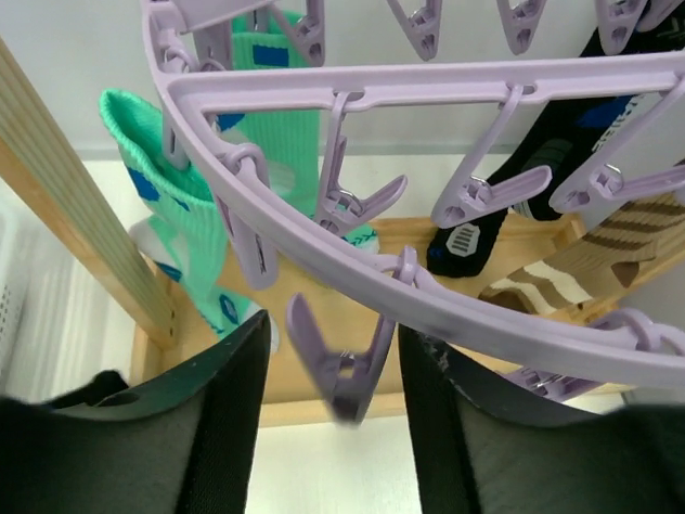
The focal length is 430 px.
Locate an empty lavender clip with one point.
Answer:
[344, 376]

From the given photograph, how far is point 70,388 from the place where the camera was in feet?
1.53

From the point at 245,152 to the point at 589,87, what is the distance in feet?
0.40

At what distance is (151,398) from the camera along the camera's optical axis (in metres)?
0.08

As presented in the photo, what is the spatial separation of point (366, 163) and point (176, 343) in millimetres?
381

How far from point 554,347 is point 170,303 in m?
0.45

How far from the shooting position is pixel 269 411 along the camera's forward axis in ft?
1.40

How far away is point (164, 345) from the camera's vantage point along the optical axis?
47.6 centimetres

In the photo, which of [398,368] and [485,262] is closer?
[398,368]

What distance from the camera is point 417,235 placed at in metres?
0.57

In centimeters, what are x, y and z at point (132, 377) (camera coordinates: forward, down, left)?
(43.0, 12.3, 21.4)

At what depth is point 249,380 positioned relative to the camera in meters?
0.12

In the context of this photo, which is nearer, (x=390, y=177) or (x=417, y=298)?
(x=417, y=298)

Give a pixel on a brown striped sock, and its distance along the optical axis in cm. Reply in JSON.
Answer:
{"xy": [582, 268], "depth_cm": 39.4}

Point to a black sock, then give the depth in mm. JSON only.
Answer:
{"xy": [482, 238], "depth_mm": 552}

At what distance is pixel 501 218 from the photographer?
1.812 ft

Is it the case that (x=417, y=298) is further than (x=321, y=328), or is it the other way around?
(x=321, y=328)

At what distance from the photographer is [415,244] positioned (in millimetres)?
586

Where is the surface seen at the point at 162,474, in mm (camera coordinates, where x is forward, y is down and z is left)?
(65, 34, 28)

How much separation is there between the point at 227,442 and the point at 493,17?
23.59 inches
